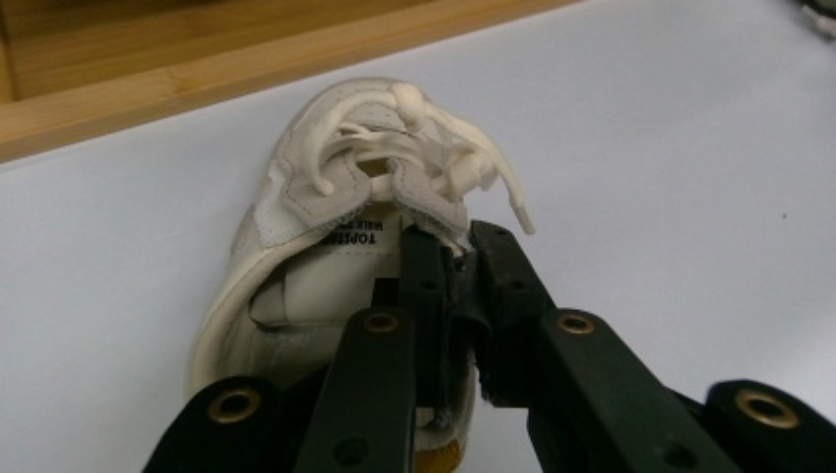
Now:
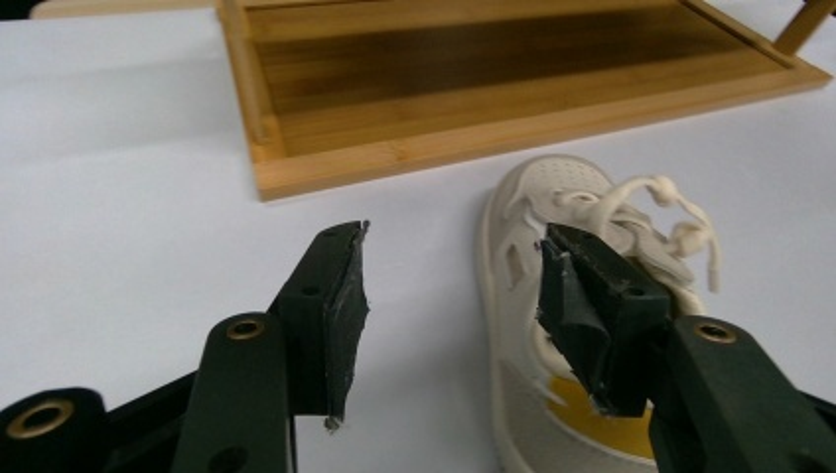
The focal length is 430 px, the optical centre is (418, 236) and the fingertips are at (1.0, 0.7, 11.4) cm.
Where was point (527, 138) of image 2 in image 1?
[357, 49]
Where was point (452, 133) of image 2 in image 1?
[256, 49]
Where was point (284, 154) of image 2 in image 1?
[10, 97]
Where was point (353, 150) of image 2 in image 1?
[113, 85]
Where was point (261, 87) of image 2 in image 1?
out of view
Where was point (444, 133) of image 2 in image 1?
[245, 50]
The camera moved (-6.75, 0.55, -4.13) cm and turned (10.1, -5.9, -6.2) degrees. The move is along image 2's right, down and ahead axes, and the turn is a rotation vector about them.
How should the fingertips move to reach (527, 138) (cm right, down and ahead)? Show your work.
In image 1: (357, 49)
Lens distortion: small
Corrected for the turn = (357, 49) rotated by (-10.1, 5.9, 6.2) degrees = (419, 132)
Disparity in x = 419 - 527 = -108 px
Pixels from centre = 419 - 418 = 1 px
Depth = (focal length * move right - pixels from centre * move ahead) / disparity = (430 * (-6.75) - 1 * (-4.13)) / (-108) = (-2902.5 - (-4.13)) / (-108) = -2898.37 / (-108) = 26.8 cm
Right of the camera = (x - centre x) * depth / focal length = (527 - 418) * 26.8 / 430 = 6.8 cm
Down from the camera = (y - centre y) * depth / focal length = (138 - 236) * 26.8 / 430 = -6.1 cm
From the fingertips = (right, down, depth) - fingertips = (6.8, -6.1, 26.8) - (1.0, 0.7, 11.4) = (5.8, -6.8, 15.4) cm
If I closed now, would that point be between the fingertips? no
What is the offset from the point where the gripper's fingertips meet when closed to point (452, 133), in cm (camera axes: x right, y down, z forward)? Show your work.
In image 1: (256, 49)
Lens distortion: small
Corrected for the turn = (256, 49) rotated by (-10.1, 5.9, 6.2) degrees = (328, 125)
Disparity in x = 328 - 452 = -124 px
Pixels from centre = 328 - 418 = -90 px
Depth = (focal length * move right - pixels from centre * move ahead) / disparity = (430 * (-6.75) - (-90) * (-4.13)) / (-124) = (-2902.5 - 371.7) / (-124) = -3274.2 / (-124) = 26.4 cm
Right of the camera = (x - centre x) * depth / focal length = (452 - 418) * 26.4 / 430 = 2.1 cm
Down from the camera = (y - centre y) * depth / focal length = (133 - 236) * 26.4 / 430 = -6.3 cm
From the fingertips = (right, down, depth) - fingertips = (2.1, -6.3, 26.4) - (1.0, 0.7, 11.4) = (1.1, -7.0, 15.0) cm
If I closed now, would that point be between the fingertips? no
